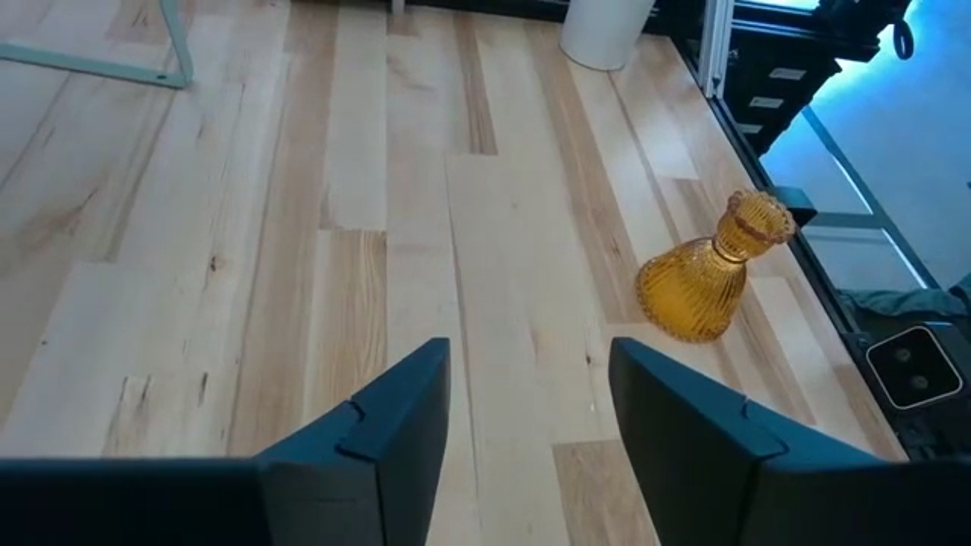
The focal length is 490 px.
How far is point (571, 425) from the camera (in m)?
0.28
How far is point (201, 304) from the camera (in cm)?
28.7
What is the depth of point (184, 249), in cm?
30.5
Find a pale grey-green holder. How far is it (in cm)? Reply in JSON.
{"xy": [32, 55], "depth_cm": 37.5}
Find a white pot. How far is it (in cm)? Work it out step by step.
Pixel: (604, 21)
Opposite edges: (562, 34), (639, 34)
Apparent size = 639 - 562 = 77 px
Real size: about 7.7 cm
Distance = focal length * real size / apparent size = 490 * 7.7 / 77 = 49.0 cm
